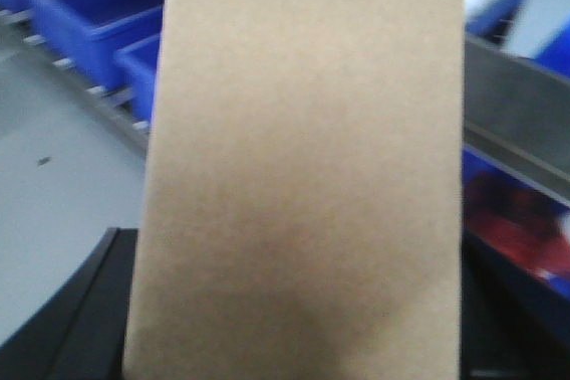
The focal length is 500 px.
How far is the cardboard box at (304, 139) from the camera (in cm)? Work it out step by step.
Physical size ~ 5.3 cm
Opposite edges: (150, 138), (460, 141)
Apparent size = sqrt((460 - 150)**2 + (141 - 138)**2) = 310 px
Distance from the camera = focal length * physical size / apparent size = 500 * 5.3 / 310 = 8.5 cm
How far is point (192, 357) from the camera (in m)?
0.079
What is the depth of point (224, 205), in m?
0.082
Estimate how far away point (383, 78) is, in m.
0.086
